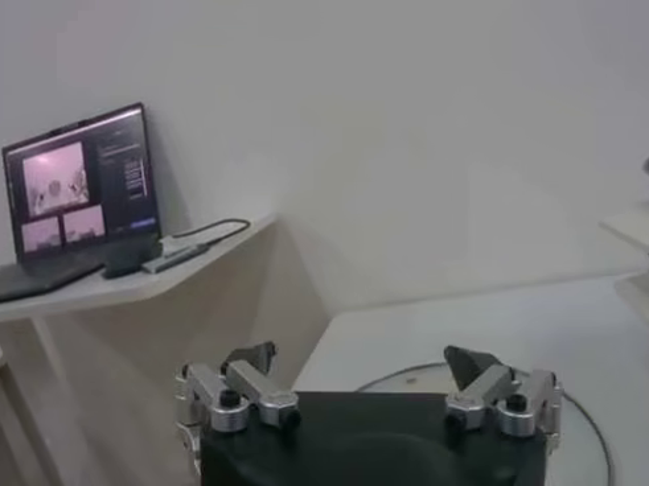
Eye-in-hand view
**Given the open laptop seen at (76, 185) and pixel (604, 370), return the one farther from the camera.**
The open laptop seen at (76, 185)

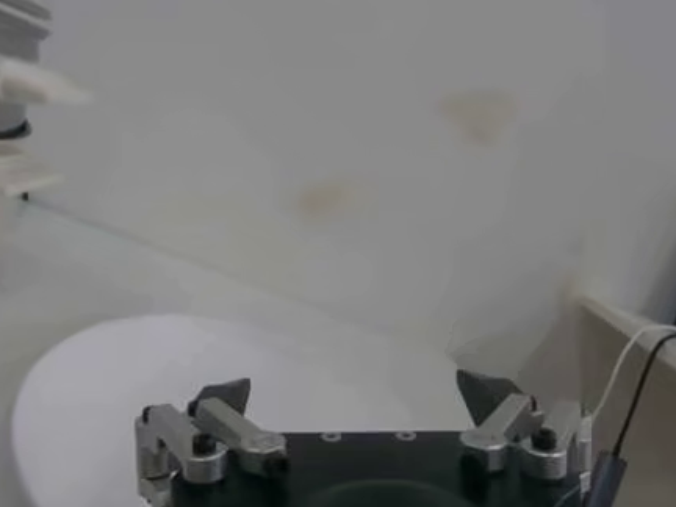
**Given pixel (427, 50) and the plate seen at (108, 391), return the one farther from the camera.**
Pixel (427, 50)

